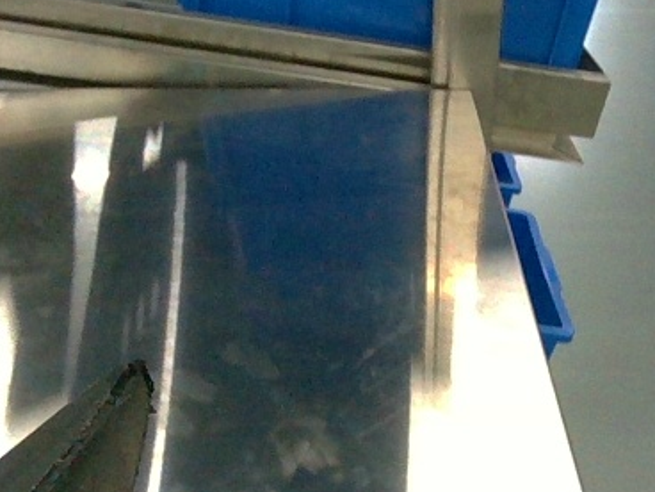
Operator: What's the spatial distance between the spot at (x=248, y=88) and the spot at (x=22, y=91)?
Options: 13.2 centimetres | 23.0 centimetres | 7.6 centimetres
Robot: 23.0 centimetres
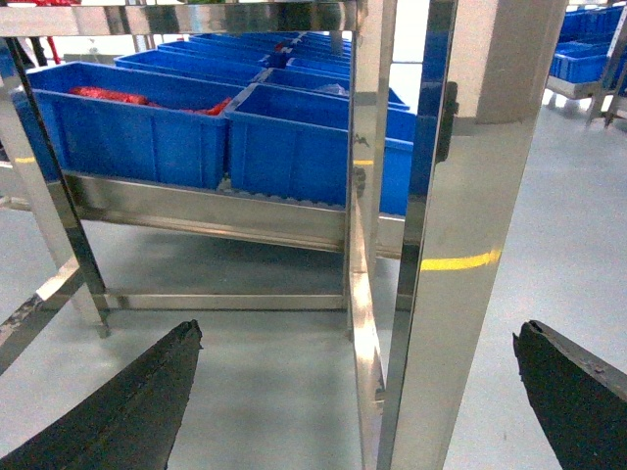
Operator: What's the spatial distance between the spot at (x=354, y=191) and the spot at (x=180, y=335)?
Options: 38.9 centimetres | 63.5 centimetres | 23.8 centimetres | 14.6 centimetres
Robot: 63.5 centimetres
